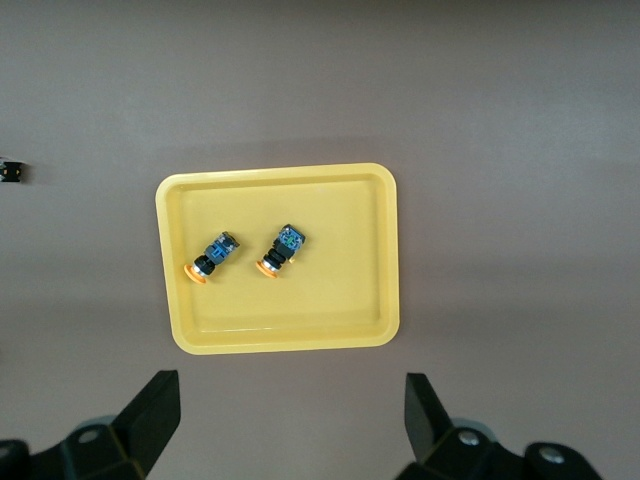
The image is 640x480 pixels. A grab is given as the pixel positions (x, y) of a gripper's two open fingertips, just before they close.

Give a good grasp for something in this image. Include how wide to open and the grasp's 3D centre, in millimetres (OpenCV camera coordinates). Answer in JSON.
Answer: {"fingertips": [[267, 238], [296, 261]], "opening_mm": 54, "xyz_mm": [-59, 12, 565]}

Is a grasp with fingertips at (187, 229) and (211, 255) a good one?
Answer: No

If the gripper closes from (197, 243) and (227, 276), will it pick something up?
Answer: Yes

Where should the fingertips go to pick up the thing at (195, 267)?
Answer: [[203, 243], [228, 267]]

